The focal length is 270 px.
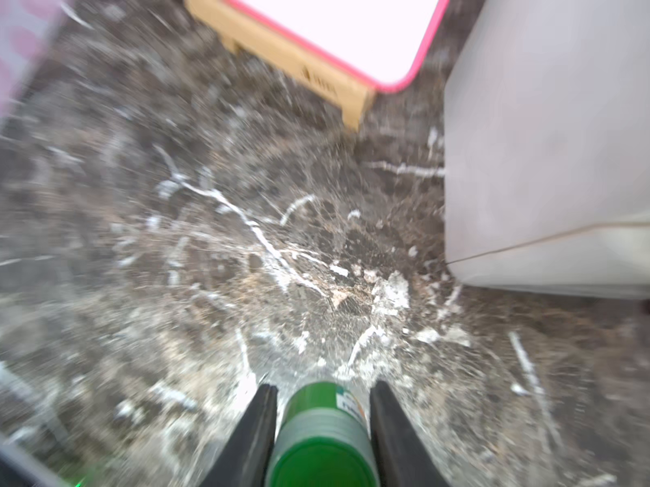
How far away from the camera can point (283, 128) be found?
0.905 feet

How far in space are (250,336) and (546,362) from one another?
0.829 ft

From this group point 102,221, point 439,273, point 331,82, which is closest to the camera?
point 331,82

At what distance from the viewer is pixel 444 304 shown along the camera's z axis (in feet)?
0.79

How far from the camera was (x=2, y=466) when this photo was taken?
0.803ft

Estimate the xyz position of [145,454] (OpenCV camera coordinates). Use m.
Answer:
(-0.163, 0.178, 0.241)

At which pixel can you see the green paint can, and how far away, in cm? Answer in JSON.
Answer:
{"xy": [321, 431], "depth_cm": 7.1}

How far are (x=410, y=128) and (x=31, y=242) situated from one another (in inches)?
15.93

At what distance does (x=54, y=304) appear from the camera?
0.27m

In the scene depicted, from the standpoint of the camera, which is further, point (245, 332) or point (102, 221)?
point (102, 221)

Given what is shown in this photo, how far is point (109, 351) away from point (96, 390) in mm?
35

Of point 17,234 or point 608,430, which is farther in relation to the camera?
point 17,234

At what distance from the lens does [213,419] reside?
24.1cm

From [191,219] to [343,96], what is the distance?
0.587ft

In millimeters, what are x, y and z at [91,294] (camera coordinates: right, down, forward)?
(-234, 47, 266)

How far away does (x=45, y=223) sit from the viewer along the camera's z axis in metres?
0.28

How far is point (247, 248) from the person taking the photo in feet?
0.86

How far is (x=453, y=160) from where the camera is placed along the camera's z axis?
0.24 meters
